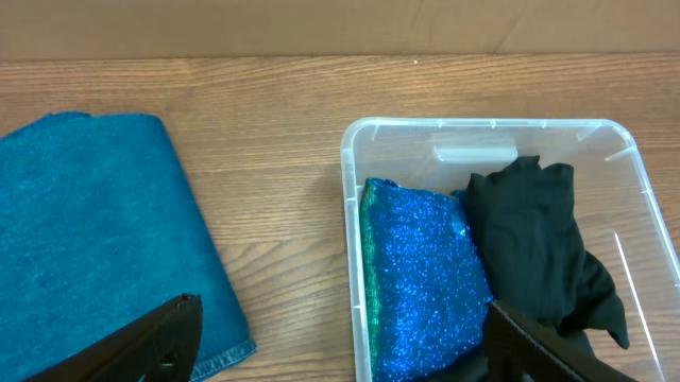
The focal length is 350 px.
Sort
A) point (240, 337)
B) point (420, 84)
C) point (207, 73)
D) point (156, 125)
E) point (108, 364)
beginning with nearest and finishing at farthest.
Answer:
point (108, 364)
point (240, 337)
point (156, 125)
point (207, 73)
point (420, 84)

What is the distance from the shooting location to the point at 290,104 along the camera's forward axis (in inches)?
17.61

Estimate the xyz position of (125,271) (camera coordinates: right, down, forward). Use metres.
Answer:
(-0.195, 0.071, 0.309)

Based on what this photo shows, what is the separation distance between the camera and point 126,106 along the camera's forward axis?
421 mm

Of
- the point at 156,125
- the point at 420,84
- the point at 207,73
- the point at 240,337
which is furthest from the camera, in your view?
the point at 420,84

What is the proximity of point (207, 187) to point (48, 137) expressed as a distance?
152 millimetres

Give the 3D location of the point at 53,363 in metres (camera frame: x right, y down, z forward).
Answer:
(-0.241, 0.143, 0.286)

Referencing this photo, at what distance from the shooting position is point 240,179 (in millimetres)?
407

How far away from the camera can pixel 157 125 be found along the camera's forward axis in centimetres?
37.7

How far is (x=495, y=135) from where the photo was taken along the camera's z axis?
0.319 meters

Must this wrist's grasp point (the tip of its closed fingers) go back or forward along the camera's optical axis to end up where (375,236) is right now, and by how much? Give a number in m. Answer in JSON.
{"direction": "forward", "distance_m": 0.253}

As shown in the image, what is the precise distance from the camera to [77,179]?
0.324m

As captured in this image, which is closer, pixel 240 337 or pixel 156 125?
pixel 240 337

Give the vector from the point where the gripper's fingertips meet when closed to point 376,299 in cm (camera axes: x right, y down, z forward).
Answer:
(3.4, 6.8, 23.2)

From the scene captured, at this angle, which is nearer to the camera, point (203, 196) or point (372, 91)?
point (203, 196)

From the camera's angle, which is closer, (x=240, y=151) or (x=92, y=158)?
(x=92, y=158)

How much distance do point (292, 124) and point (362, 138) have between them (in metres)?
0.163

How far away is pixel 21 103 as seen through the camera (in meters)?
0.407

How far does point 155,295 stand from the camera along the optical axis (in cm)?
30.6

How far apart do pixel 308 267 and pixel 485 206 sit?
194mm

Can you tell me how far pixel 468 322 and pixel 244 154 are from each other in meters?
0.306

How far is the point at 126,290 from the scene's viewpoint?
305mm

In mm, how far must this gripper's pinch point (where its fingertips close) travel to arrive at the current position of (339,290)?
292

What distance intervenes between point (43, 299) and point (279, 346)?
215 mm

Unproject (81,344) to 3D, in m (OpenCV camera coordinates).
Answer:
(-0.222, 0.130, 0.291)

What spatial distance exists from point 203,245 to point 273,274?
8.1cm

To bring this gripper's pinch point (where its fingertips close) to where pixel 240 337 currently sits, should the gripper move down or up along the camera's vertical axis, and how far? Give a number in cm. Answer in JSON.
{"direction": "down", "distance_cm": 10.0}
